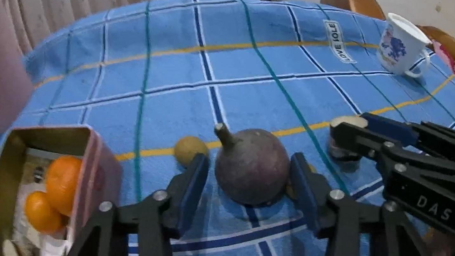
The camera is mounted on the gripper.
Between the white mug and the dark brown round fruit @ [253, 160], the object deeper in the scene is the white mug.
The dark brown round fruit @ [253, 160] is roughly 4.5 centimetres across.
